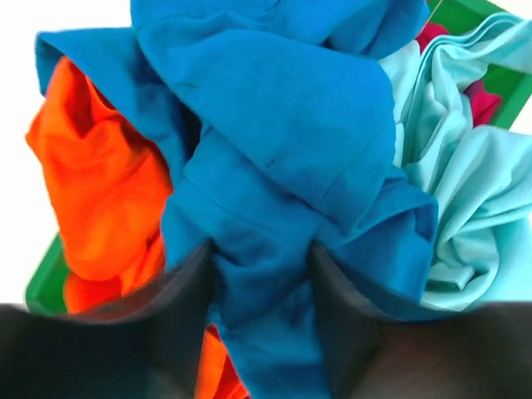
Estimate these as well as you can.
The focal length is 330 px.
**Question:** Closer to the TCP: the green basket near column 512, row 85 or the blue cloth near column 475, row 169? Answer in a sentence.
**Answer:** In the comparison of the green basket near column 512, row 85 and the blue cloth near column 475, row 169, the gripper's nearest is the blue cloth.

